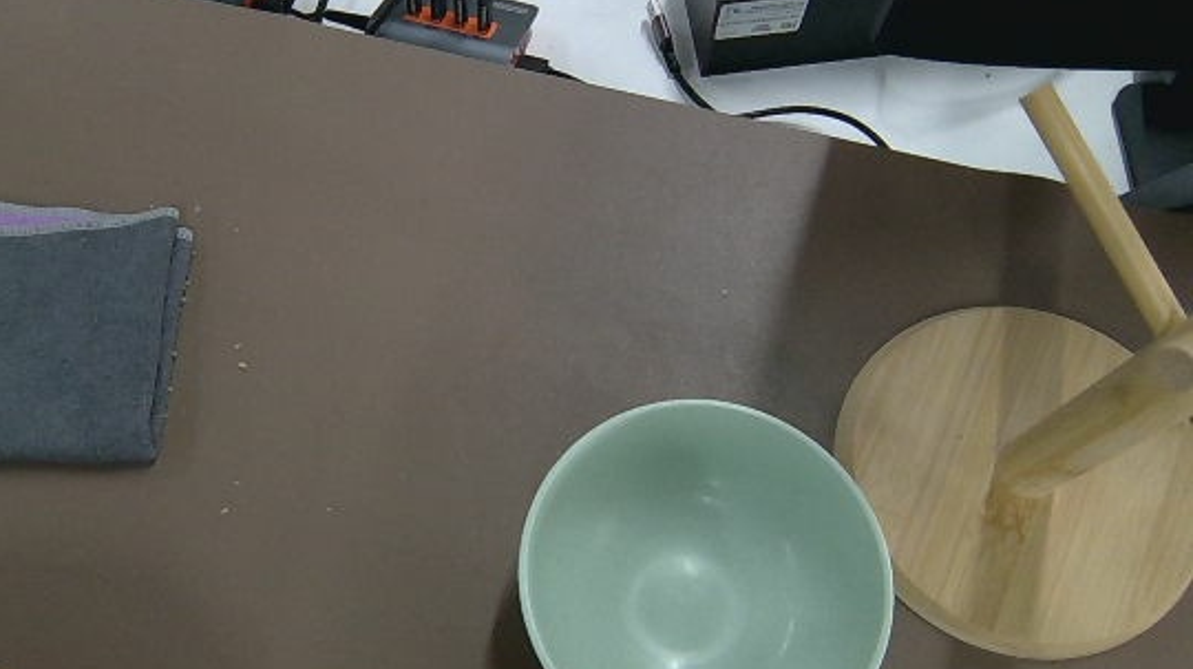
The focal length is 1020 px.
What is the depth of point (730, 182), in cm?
49.1
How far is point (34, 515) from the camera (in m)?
0.45
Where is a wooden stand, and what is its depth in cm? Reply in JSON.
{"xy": [1019, 451], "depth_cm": 40.2}
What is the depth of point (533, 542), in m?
0.38
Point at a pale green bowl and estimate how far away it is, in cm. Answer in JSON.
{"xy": [710, 575], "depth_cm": 41.4}
